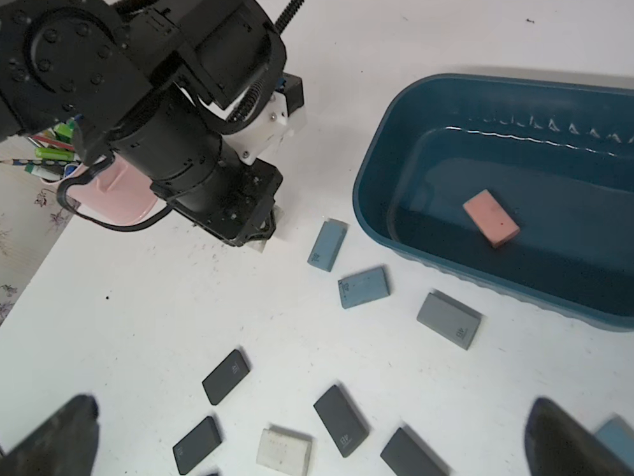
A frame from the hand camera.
Measuring how far the pink eraser at [487, 213] is from the white eraser at [283, 455], with the tape's end hooked on the pink eraser at [487, 213], which way does the tape run across the photo: right or left?
Answer:
Left
Camera's view: is rightward or leftward the way to push the white eraser at [283, 455] so it ends up touching the grey eraser at [453, 319]?
Answer:
Rightward
Would turning the camera right swing it toward or away from the grey eraser at [453, 319]?
Answer:
Toward
Measuring distance in pixels from the image's bottom edge, which of the grey eraser at [453, 319] or the white eraser at [283, 455] is farther?
Answer:
The grey eraser
